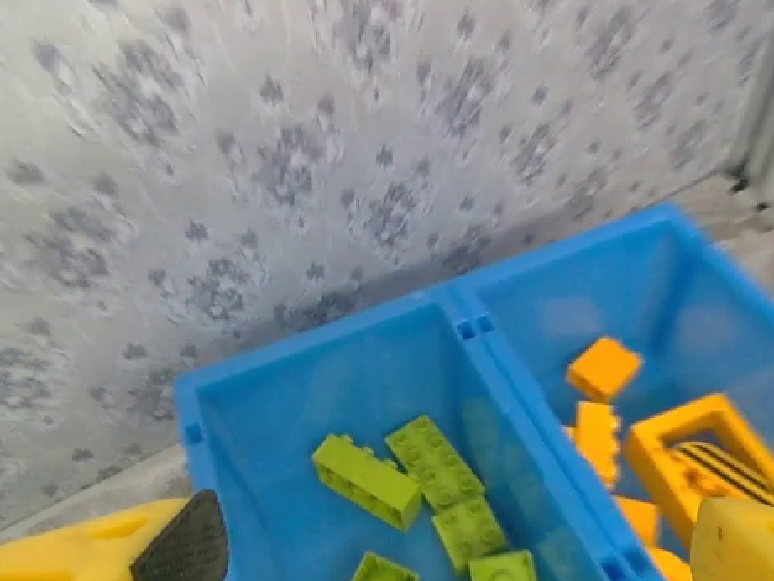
Someone told to hand over the left one of the lime green brick at pixel column 418, row 445 and the small orange brick at pixel column 605, row 370, as seen in this photo, gives the lime green brick at pixel column 418, row 445. Was that wrong?
1) no
2) yes
Answer:
1) no
A person facing the same way as the camera: which side of the lime green brick at pixel column 418, row 445 is the small orange brick at pixel column 605, row 370 on for them, left or right?
1) right
2) left
Answer:
1) right
